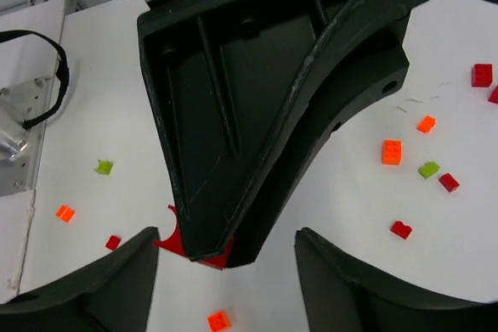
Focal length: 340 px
As the camera sees it, on which side, right or left, is the small red plastic brick seen at column 482, row 71 free to be touched without a sideways swipe also catching the orange lego seen at column 391, row 147?
A: right
B: left
A: right
Nudge the small red plastic brick seen at column 482, row 71 a little leftward in the picture: are the orange lego seen at column 391, row 147 and the small red plastic brick seen at column 482, row 71 then further apart or closer together?
A: further apart
B: closer together
B: closer together
When packing items in order from the camera's right side to its left side, would the gripper be packed before the green brick seen at column 431, row 168?
A: no
B: yes
A: no
If the green brick seen at column 431, row 168 were moved across to the opposite side of the gripper, which way would it go in the image, right or left?
A: left
B: right
A: left
